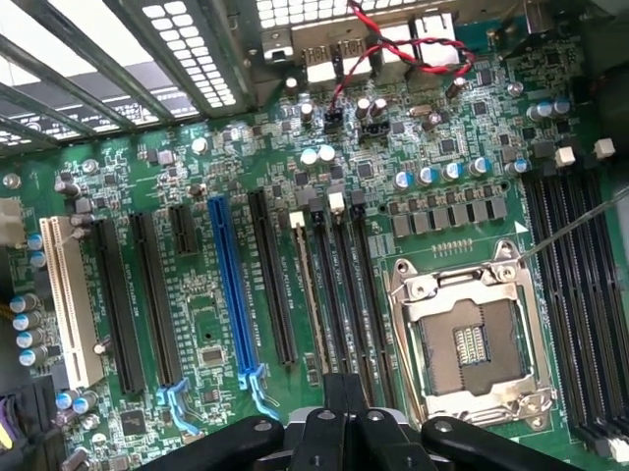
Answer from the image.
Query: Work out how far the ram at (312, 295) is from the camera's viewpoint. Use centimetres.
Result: About 20 centimetres
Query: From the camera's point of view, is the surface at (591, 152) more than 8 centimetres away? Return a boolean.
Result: True
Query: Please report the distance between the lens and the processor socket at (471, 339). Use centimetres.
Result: About 20 centimetres
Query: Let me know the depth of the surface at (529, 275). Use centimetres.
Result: About 20 centimetres
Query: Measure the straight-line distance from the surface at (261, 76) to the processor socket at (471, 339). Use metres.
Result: About 0.18 metres
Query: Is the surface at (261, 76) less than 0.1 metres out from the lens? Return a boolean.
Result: False
